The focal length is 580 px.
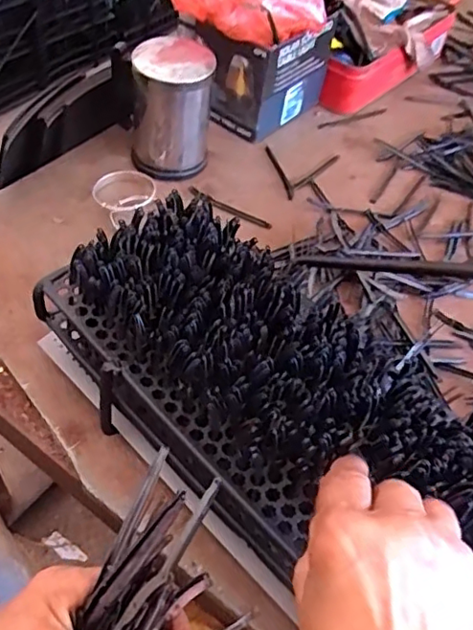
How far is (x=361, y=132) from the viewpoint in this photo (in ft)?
2.40

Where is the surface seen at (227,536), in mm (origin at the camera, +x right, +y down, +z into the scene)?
(-6, 140, 359)

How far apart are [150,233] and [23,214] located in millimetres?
235

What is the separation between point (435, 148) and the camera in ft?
2.35

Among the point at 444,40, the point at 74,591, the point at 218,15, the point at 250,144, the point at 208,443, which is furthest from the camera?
the point at 444,40

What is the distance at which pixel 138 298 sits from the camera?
357 mm

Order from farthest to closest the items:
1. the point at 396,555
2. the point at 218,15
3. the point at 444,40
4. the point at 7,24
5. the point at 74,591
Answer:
the point at 7,24 > the point at 444,40 > the point at 218,15 > the point at 74,591 > the point at 396,555

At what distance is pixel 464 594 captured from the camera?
22.0cm

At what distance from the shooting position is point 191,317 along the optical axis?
34.9 centimetres

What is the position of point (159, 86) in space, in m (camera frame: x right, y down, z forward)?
(-0.075, -0.217, 0.563)

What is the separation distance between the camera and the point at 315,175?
0.67 meters

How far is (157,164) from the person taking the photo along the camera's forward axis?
628 mm

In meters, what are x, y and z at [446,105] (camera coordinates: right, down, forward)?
(0.261, -0.261, 0.777)

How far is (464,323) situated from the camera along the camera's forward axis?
1.768ft

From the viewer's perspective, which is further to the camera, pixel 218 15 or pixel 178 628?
pixel 218 15

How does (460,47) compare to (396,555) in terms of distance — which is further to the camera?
(460,47)

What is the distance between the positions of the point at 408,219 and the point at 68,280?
0.38 m

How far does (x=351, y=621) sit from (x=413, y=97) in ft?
2.40

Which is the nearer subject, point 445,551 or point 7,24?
point 445,551

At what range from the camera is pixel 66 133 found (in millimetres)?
623

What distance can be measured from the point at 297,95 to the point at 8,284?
1.348ft

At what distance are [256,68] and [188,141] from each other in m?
0.11

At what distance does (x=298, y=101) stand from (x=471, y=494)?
0.55 m
